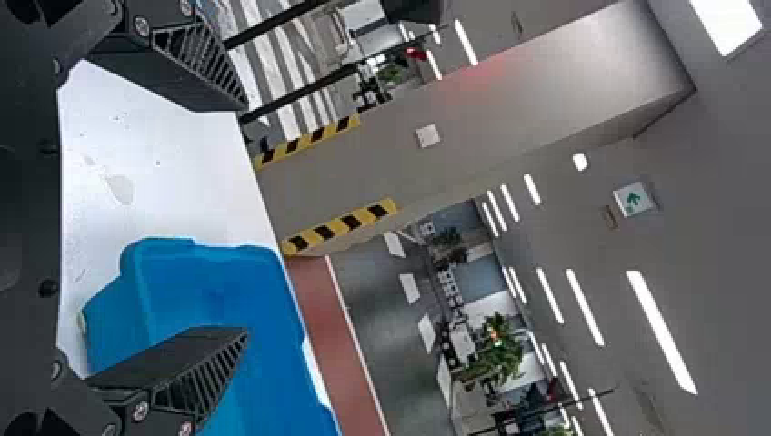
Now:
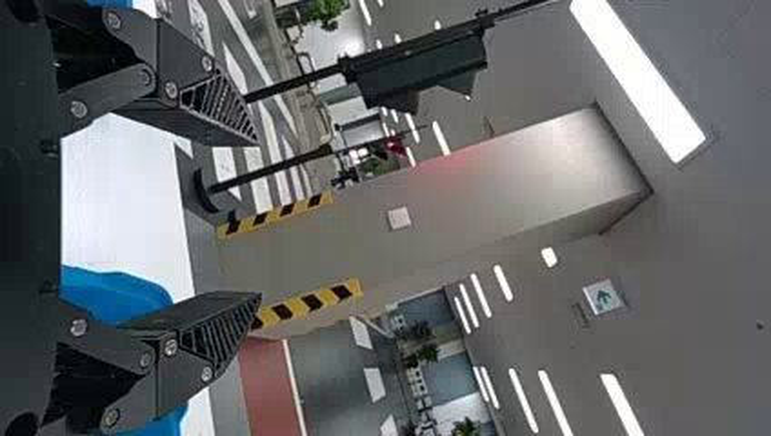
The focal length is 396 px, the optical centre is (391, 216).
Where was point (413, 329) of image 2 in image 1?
[443, 235]
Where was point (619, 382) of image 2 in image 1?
[643, 277]
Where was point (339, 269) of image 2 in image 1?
[372, 189]
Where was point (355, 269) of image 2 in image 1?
[388, 187]
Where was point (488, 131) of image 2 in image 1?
[516, 30]
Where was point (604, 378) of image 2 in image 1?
[629, 275]
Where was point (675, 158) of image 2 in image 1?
[724, 51]
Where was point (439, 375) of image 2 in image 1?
[469, 275]
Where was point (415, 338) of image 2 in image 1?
[445, 243]
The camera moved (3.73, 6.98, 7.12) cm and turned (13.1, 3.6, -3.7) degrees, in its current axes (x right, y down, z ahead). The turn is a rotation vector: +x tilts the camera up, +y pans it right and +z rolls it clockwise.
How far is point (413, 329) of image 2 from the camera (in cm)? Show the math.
Same point in image 1: (443, 235)
Lens distortion: small
With the camera's turn undone = (443, 235) rotated by (-13.1, -3.6, 3.7) degrees = (415, 331)
Shift in x = 415 - 413 = 2 px, too small to triangulate
Depth by eye: about 1006.8 cm
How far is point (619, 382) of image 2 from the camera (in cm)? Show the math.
Same point in image 1: (643, 277)
Lens distortion: small
With the camera's turn undone = (643, 277) rotated by (-13.1, -3.6, 3.7) degrees = (617, 387)
Shift in y = 387 - 382 = 5 px, too small to triangulate
Depth by eye: about 367.9 cm
